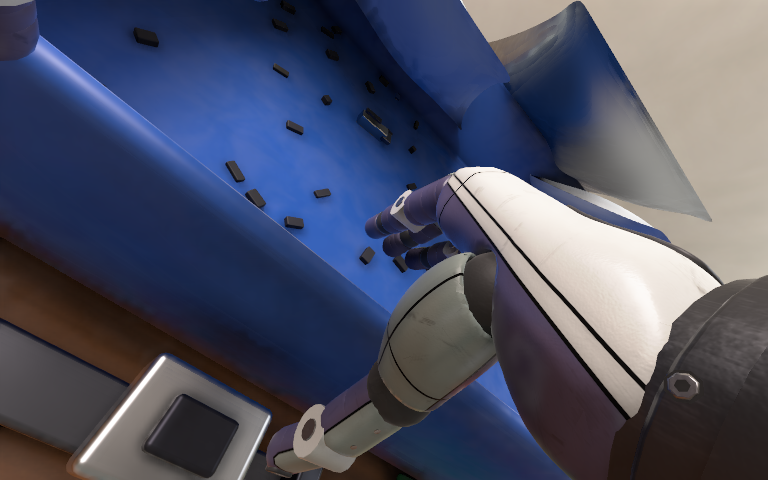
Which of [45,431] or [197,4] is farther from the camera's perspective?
[197,4]

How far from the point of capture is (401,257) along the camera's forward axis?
444mm

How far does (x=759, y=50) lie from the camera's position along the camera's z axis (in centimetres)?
89.9

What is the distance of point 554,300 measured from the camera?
0.061 meters

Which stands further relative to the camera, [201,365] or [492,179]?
[201,365]

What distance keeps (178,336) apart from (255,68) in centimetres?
33.2

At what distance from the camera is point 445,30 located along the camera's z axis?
345 mm

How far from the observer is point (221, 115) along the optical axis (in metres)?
0.355

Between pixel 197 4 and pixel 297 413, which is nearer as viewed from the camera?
pixel 297 413

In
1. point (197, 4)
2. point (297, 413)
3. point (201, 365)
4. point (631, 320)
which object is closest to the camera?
point (631, 320)

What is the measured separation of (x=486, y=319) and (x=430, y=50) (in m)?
0.389

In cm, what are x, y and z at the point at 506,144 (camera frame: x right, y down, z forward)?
(24.8, -19.3, 68.6)

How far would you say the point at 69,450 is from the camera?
7.18 inches

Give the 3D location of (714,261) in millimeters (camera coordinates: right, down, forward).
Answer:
(1301, 85, 1336)

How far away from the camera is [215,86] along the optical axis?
0.366 m

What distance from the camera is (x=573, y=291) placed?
0.060m

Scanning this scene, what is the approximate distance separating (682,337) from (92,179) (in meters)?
0.202

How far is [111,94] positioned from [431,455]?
31.1 cm

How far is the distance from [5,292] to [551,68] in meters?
0.652

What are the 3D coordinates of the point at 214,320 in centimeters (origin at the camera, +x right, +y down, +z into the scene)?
(-10.7, 5.1, 21.3)

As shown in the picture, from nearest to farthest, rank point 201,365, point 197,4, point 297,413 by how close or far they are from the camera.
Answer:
point 201,365 < point 297,413 < point 197,4

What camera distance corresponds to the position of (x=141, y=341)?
242 millimetres

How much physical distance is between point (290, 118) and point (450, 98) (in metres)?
0.224
